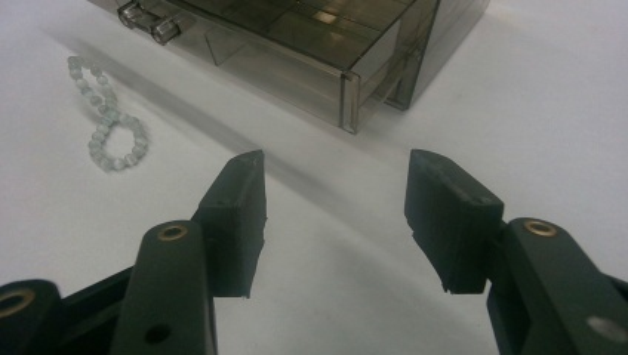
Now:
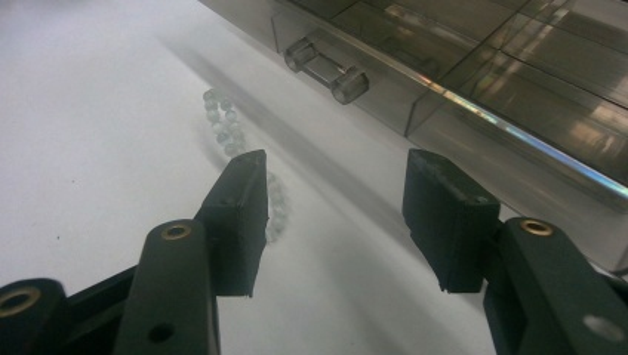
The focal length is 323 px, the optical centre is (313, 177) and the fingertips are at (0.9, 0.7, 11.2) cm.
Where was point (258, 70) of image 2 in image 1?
[132, 46]
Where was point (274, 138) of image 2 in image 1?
[143, 94]
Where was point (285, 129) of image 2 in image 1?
[154, 88]
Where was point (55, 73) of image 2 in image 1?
out of view
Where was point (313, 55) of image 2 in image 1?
[141, 13]
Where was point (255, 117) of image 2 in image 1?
[127, 81]
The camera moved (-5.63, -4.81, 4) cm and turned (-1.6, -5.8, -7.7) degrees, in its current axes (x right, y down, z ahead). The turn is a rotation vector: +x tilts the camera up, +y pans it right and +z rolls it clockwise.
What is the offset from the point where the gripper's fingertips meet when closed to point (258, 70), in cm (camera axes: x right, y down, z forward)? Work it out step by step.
Same point in image 1: (132, 46)
Lens distortion: small
Without the rotation = (132, 46) rotated by (1.6, 5.8, 7.7) degrees = (189, 22)
Parallax in x = 189 - 258 = -69 px
Pixels from centre = 189 - 313 = -124 px
Depth = (focal length · move right - pixels from centre · move ahead) / parallax = (323 · (-5.63) - (-124) · 4) / (-69) = (-1818.49 - (-496)) / (-69) = -1322.49 / (-69) = 19.2 cm
Right of the camera = (x - centre x) · depth / focal length = (258 - 313) · 19.2 / 323 = -3.3 cm
Down from the camera = (y - centre y) · depth / focal length = (70 - 177) · 19.2 / 323 = -6.4 cm
Offset = (right, down, depth) - fingertips = (-3.3, -6.4, 19.2) - (0.9, 0.7, 11.2) = (-4.2, -7.1, 8.0) cm
Between the fingers? no
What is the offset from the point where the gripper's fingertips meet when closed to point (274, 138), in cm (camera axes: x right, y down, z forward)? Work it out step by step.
Same point in image 1: (143, 94)
Lens distortion: small
Without the rotation = (143, 94) rotated by (1.6, 5.8, 7.7) degrees = (194, 69)
Parallax in x = 194 - 274 = -80 px
Pixels from centre = 194 - 313 = -119 px
Depth = (focal length · move right - pixels from centre · move ahead) / parallax = (323 · (-5.63) - (-119) · 4) / (-80) = (-1818.49 - (-476)) / (-80) = -1342.49 / (-80) = 16.8 cm
Right of the camera = (x - centre x) · depth / focal length = (274 - 313) · 16.8 / 323 = -2.0 cm
Down from the camera = (y - centre y) · depth / focal length = (138 - 177) · 16.8 / 323 = -2.0 cm
Offset = (right, down, depth) - fingertips = (-2.0, -2.0, 16.8) - (0.9, 0.7, 11.2) = (-2.9, -2.7, 5.6) cm
Between the fingers? no
